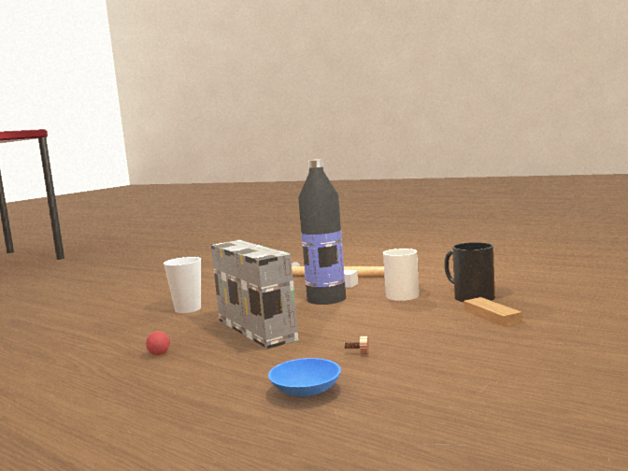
Operator: the depth at the box near column 255, row 292, in inches?
Robot: The photo places the box near column 255, row 292 at a depth of 42.3 inches.
Operator: From the camera's point of view, which is nearer: the bottle near column 321, row 238 or the point at column 263, row 316?
Robot: Of the point at column 263, row 316 and the bottle near column 321, row 238, the one nearer the lens is the point at column 263, row 316.
Operator: distance from the mug near column 472, row 271 to the box near column 255, row 292, in inches?
Robot: The segment joining the mug near column 472, row 271 and the box near column 255, row 292 has a length of 17.8 inches.
Operator: Tell me the distance from the camera to the mug near column 472, row 271. Measure in inches.
Robot: The mug near column 472, row 271 has a depth from the camera of 48.6 inches.
Operator: distance between the bowl near column 305, row 377 and the bottle near column 321, row 238, in inches?
Robot: The vector from the bowl near column 305, row 377 to the bottle near column 321, row 238 has a length of 16.8 inches.
Operator: Which is farther away in this picture, the bowl near column 305, row 377 or the point at column 222, row 262?
Robot: When the bowl near column 305, row 377 and the point at column 222, row 262 are compared by camera distance, the farther is the point at column 222, row 262.
Operator: Which has the larger depth value, the point at column 140, row 326 or the point at column 520, row 457?
Robot: Of the two, the point at column 140, row 326 and the point at column 520, row 457, the farther is the point at column 140, row 326.
